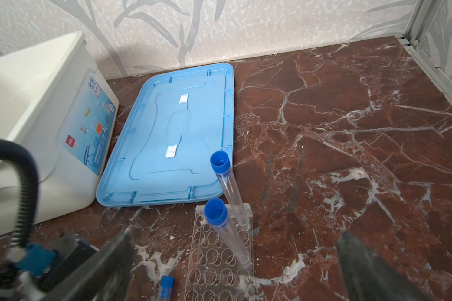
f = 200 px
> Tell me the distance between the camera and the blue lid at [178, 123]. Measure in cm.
43.9
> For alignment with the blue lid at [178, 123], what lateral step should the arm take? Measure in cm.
left: 11.1
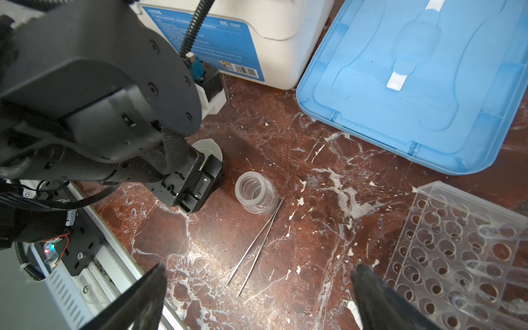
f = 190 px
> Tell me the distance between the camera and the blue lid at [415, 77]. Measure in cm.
26.2
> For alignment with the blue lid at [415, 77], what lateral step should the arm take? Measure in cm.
right: 22.7
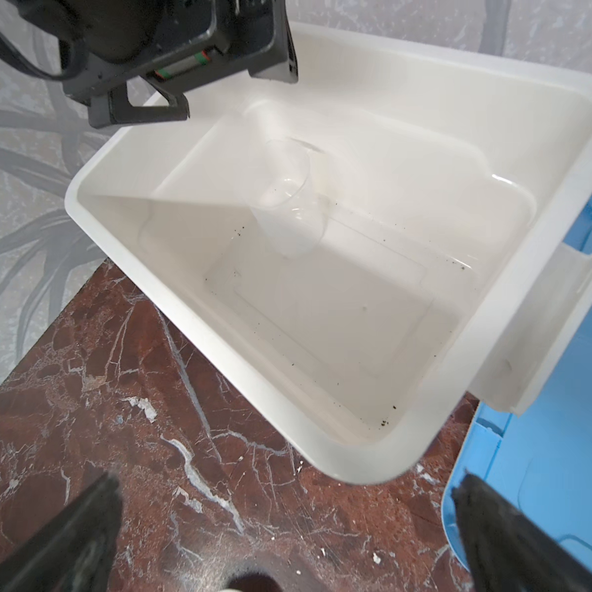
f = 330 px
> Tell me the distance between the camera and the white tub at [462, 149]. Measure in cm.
23.9
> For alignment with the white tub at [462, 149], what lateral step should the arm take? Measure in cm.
right: 13.1
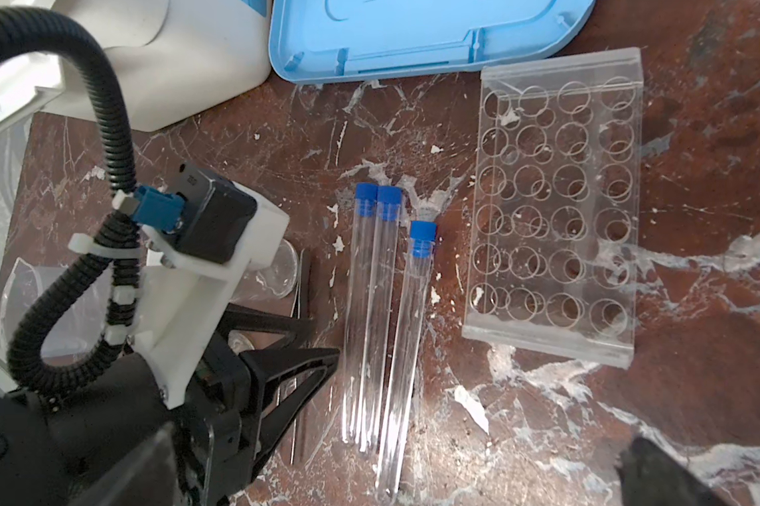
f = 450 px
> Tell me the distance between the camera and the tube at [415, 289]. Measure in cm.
28.4
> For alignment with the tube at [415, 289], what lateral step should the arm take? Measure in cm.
right: 1.8
